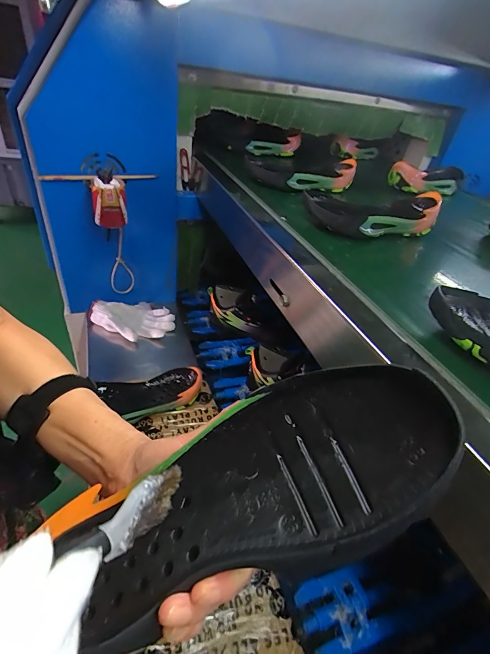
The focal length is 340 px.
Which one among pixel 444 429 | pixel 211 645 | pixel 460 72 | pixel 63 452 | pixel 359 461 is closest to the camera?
pixel 444 429

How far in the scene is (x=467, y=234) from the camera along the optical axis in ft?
2.021

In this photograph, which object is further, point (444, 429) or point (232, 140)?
point (232, 140)

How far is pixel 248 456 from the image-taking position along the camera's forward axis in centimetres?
21.4

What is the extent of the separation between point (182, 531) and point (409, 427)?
14.2 centimetres

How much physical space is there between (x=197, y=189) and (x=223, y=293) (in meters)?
0.263

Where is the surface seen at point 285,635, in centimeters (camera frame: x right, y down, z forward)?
(5.1, 39.3, 43.5)

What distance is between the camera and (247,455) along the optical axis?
215 millimetres

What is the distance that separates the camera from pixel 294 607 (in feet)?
1.585

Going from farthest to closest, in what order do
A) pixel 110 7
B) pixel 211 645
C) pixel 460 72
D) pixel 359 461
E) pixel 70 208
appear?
pixel 460 72, pixel 70 208, pixel 110 7, pixel 211 645, pixel 359 461

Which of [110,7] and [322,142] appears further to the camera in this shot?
[322,142]

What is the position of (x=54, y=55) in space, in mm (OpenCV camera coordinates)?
(-352, -503, 631)

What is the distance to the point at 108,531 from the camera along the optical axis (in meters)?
0.182

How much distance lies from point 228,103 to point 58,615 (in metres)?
0.880

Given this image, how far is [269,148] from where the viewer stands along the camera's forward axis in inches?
34.54

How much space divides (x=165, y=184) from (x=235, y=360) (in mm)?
453

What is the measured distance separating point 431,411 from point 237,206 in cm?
48.2

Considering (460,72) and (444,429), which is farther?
(460,72)

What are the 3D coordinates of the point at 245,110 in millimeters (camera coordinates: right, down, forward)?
(1, -492, 775)

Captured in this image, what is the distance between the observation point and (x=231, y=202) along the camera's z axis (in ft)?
1.913

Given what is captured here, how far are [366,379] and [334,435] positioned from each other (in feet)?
0.121

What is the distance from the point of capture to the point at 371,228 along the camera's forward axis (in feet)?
1.689

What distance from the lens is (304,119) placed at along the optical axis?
0.825 m
